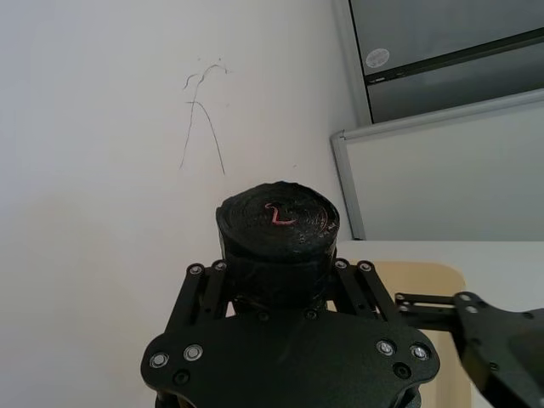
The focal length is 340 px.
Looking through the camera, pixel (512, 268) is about 23.1 inches away.
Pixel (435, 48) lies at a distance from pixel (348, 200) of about 19.6 inches.
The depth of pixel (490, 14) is 32.7 inches.
